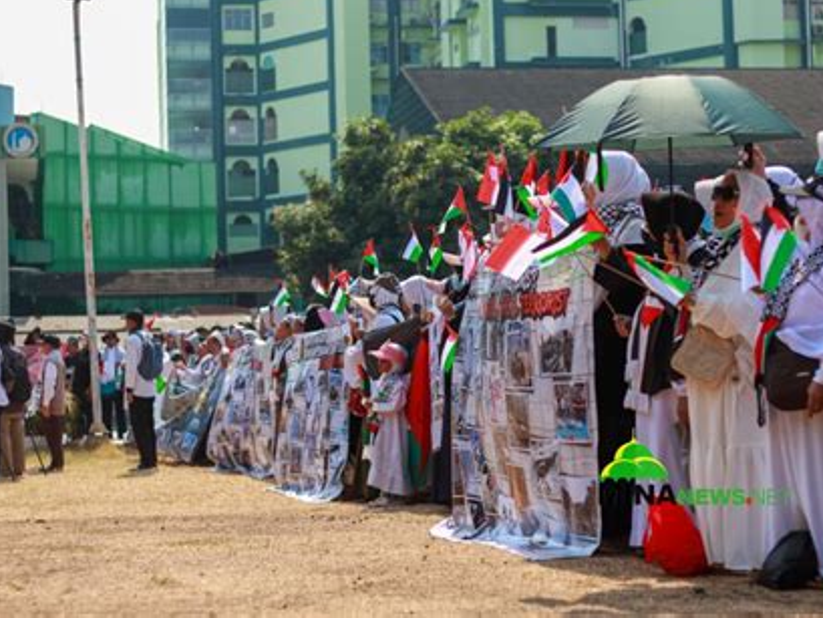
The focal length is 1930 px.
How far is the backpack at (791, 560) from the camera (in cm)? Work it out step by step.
Opposite edges: (756, 574), (818, 574)
Physical size: about 28.0 cm
Size in pixels = 818 - 756 = 62 px
Depth = focal length * physical size / size in pixels = 1930 * 28.0 / 62 = 871.6 cm
